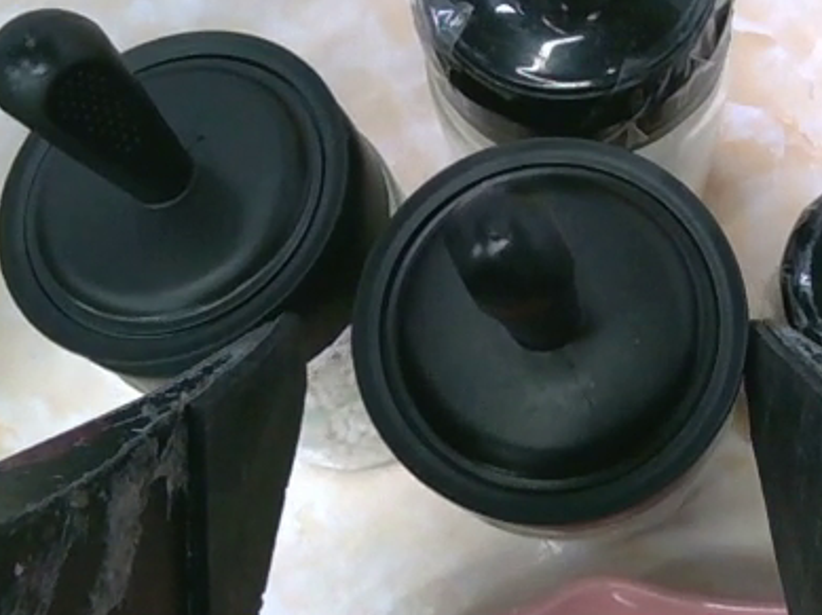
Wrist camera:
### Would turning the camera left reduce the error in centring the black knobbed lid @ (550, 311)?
no

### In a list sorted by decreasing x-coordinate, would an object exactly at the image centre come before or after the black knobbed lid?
after

